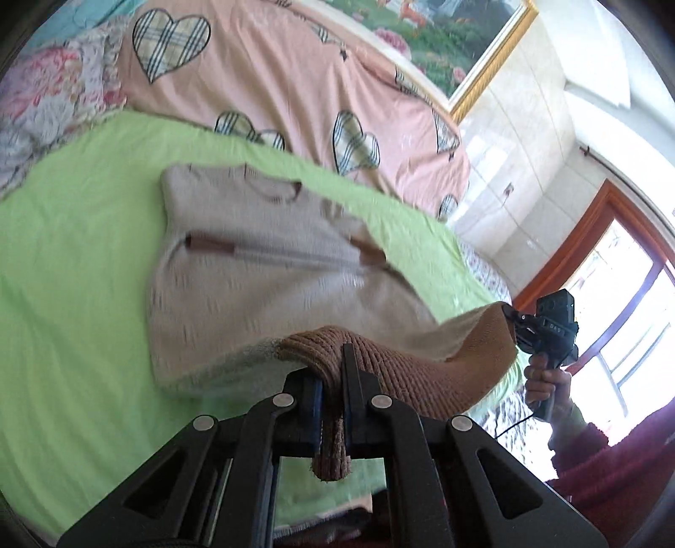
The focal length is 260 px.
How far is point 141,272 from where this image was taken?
0.787ft

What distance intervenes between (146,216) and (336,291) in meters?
0.320

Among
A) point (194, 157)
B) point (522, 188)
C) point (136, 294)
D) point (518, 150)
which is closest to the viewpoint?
point (136, 294)

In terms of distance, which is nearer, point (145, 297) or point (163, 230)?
point (145, 297)

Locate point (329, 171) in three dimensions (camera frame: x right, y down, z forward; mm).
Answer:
(-18, -352, 769)

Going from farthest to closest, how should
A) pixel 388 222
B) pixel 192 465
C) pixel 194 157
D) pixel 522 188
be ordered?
pixel 522 188 → pixel 388 222 → pixel 194 157 → pixel 192 465

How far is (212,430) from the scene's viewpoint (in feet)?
0.198

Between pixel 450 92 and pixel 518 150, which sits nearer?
pixel 450 92

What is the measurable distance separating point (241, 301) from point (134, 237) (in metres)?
0.171

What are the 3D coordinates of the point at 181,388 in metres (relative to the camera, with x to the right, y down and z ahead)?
(-0.138, 0.095, 0.191)

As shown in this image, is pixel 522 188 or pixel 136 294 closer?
pixel 136 294

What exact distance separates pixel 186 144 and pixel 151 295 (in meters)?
0.399

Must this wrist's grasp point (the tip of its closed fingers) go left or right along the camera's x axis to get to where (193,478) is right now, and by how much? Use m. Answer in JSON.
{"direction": "left", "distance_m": 0.033}

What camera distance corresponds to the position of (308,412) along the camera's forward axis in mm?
76

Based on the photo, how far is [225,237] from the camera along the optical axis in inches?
14.09

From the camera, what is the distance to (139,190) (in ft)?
0.988

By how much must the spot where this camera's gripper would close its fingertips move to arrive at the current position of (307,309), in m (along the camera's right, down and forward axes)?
(-0.037, 0.002, 0.223)

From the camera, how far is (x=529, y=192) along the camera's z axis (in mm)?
1741

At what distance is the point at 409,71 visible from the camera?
791 mm

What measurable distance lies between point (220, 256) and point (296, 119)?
0.501 metres

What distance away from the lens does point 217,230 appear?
35.5 centimetres

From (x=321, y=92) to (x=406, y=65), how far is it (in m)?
0.549

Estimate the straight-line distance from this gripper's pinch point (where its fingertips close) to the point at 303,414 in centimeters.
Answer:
5.6

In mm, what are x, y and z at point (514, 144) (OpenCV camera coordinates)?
(1246, -957, 1292)

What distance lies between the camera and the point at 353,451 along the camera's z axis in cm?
6.5

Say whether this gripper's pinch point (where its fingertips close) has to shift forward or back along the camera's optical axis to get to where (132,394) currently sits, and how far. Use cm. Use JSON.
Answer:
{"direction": "forward", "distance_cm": 3.1}
